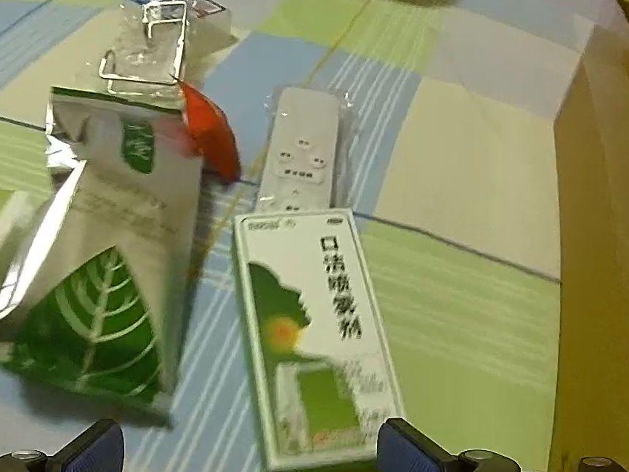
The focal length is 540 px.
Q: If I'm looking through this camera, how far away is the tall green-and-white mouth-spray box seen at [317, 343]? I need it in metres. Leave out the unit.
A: 0.210
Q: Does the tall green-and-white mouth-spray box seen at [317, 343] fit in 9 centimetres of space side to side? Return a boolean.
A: True
